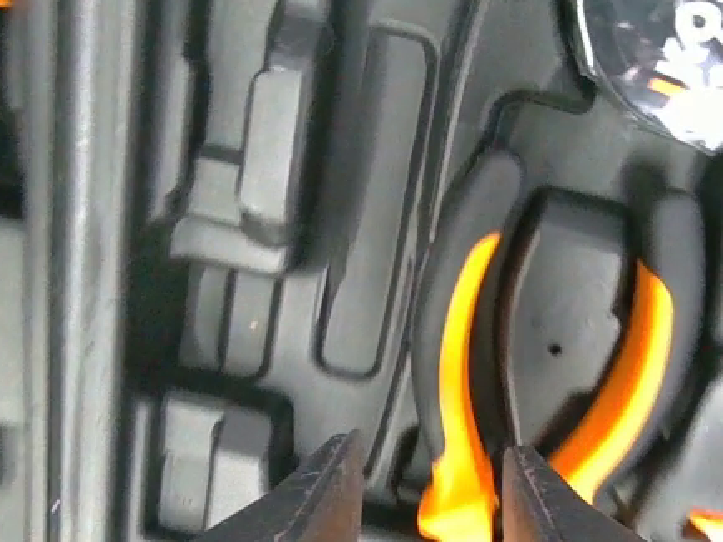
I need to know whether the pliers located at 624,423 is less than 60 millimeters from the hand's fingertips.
Yes

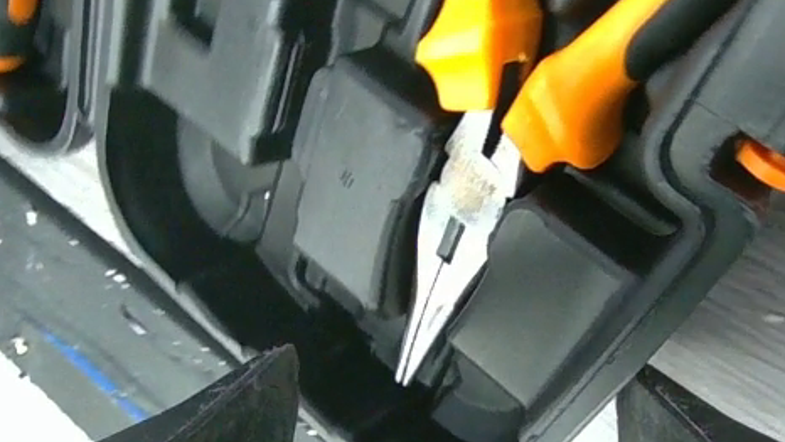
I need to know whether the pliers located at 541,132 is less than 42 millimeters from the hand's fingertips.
No

